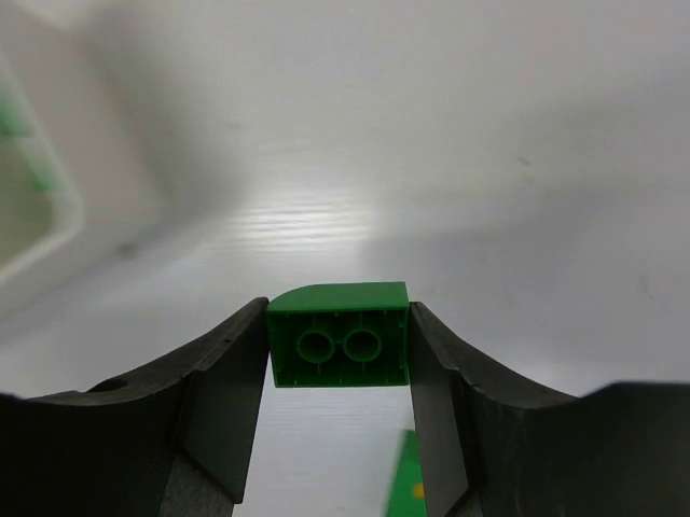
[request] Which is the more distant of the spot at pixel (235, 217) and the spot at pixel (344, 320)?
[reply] The spot at pixel (235, 217) is further.
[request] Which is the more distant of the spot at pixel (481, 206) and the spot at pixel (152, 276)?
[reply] The spot at pixel (152, 276) is further.
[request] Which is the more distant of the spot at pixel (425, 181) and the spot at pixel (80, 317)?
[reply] The spot at pixel (80, 317) is further.
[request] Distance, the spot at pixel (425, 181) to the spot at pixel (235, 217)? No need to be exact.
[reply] Around 12 cm, point to point.
